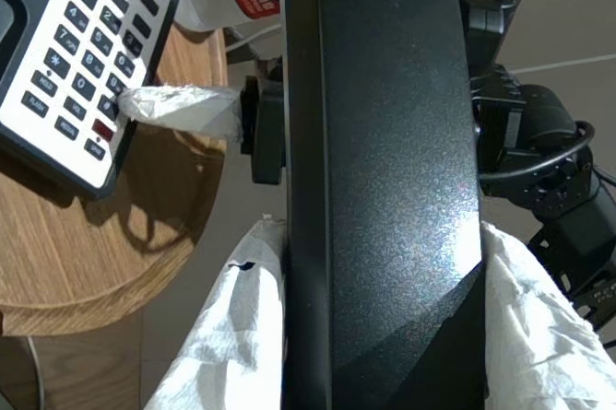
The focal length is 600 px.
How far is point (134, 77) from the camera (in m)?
0.374
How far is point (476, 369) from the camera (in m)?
0.099
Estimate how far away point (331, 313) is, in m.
0.096
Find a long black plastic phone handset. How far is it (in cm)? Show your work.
Pixel: (378, 208)
Endpoints: (289, 251), (481, 252)
Size in pixels = √((481 - 289)² + (252 - 251)²) = 192 px
True size ≈ 3.2 cm
Distance from the camera = focal length × true size / size in pixels = 600 × 3.2 / 192 = 10.0 cm
